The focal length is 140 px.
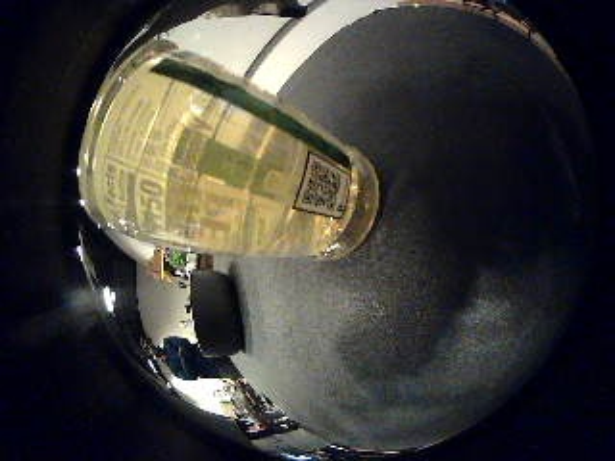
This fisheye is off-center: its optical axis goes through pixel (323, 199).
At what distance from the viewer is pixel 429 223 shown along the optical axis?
5.6cm

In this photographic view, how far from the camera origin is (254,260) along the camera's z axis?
167 millimetres

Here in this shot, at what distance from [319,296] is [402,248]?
6.5 cm

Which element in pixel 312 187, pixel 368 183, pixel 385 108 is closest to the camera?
pixel 312 187

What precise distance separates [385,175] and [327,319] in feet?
0.322

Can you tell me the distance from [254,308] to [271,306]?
57mm

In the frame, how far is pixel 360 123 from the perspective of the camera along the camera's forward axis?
0.107 metres

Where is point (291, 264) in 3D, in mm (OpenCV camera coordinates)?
(-40, 62, 113)

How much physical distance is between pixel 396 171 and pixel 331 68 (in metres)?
0.238

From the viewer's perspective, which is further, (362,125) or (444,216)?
(362,125)

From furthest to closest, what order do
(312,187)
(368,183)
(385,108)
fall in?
1. (385,108)
2. (368,183)
3. (312,187)

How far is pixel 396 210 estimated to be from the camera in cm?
6.9

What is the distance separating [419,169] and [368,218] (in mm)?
36

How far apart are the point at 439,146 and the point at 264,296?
0.680 ft

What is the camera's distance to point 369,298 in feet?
0.207

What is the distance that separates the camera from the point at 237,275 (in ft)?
0.672

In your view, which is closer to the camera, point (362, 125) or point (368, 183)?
point (368, 183)

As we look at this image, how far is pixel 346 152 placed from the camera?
62 mm

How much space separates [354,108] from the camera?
0.386 ft

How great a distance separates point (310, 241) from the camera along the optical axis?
0.055 meters

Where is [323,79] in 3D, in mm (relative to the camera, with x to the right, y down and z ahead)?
(-21, -182, 194)

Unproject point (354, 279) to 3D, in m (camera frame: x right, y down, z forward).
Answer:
(0.010, 0.049, 0.073)

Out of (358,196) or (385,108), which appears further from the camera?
(385,108)
